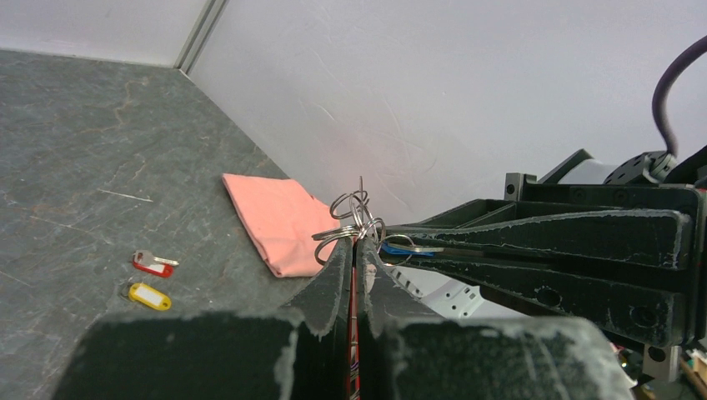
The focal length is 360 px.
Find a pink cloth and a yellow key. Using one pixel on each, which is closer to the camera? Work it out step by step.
Pink cloth: at (283, 216), depth ≈ 68.6 cm
Yellow key: at (141, 293), depth ≈ 41.8 cm
Compare the depths: 41.8 < 68.6
Answer: yellow key
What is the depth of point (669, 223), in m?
0.132
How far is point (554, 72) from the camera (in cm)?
66.0
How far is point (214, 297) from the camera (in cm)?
48.6
